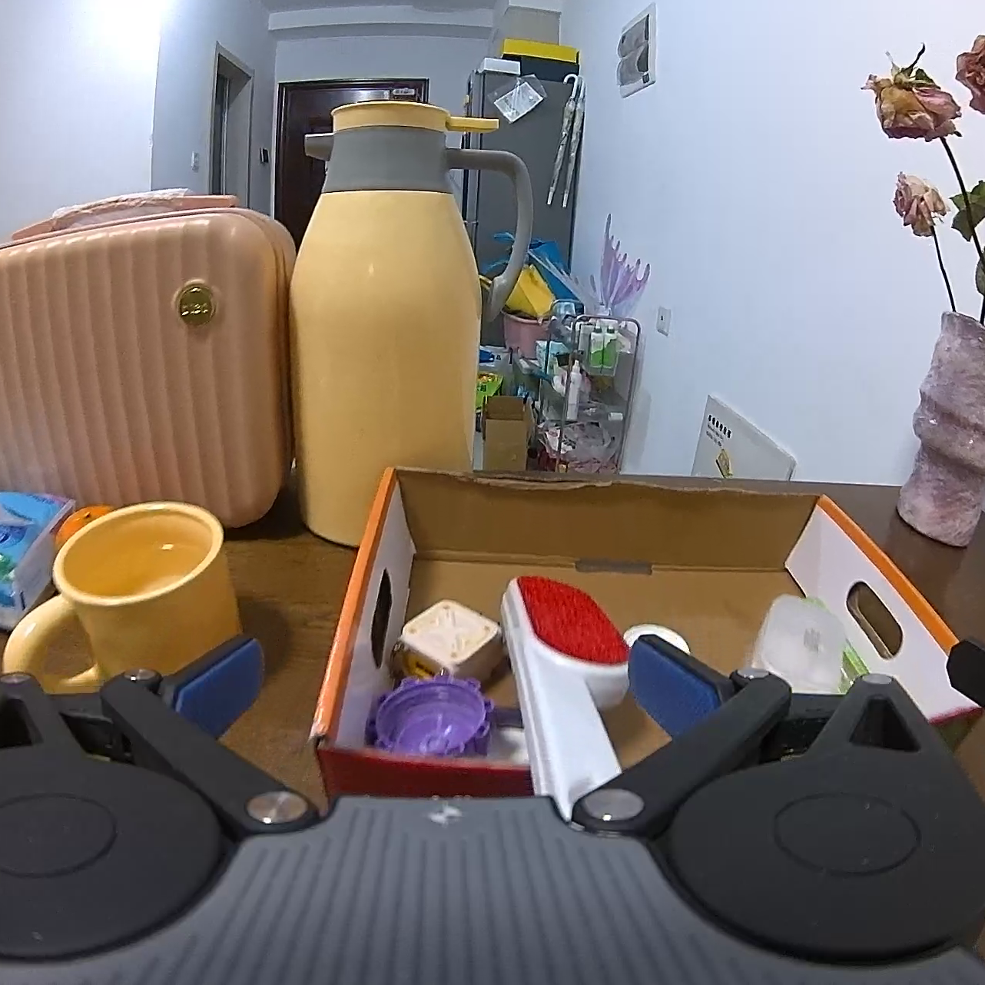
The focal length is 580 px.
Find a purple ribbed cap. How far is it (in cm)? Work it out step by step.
Pixel: (435, 713)
Edges: (375, 711), (495, 721)
Apparent size = √((495 − 375)² + (721 − 711)²) = 120 px
Actual size ≈ 5.1 cm
Distance from the camera = focal length × actual size ÷ apparent size = 580 × 5.1 ÷ 120 = 24.6 cm
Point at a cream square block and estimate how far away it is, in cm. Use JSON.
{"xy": [450, 640], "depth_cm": 28.5}
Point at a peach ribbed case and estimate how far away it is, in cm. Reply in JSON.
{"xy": [104, 371], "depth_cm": 33.9}
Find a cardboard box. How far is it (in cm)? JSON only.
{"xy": [604, 517], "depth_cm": 39.0}
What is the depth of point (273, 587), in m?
0.37
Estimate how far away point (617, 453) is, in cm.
211.8
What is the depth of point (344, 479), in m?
0.40
